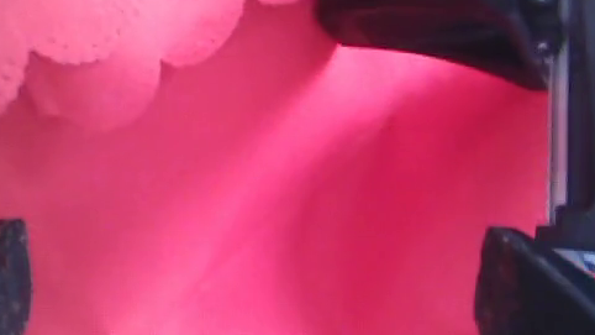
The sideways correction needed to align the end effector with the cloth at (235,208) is 0.9 cm left.
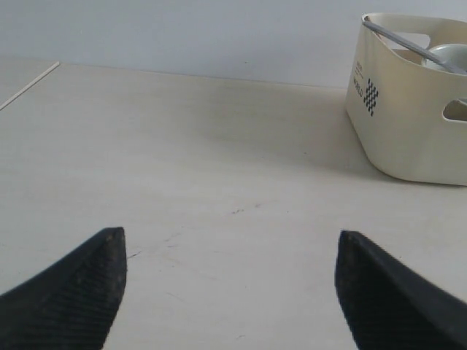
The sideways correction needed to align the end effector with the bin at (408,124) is 18.9 cm right.
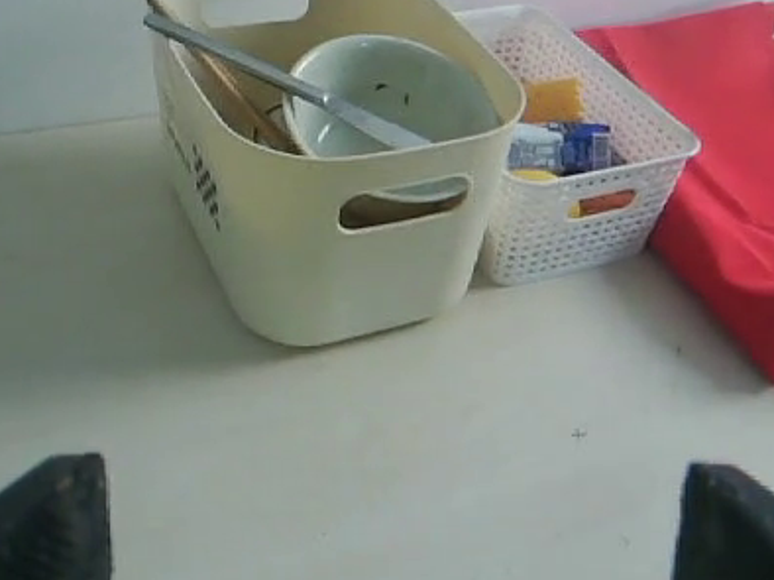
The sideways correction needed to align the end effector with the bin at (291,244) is 5.5 cm left.
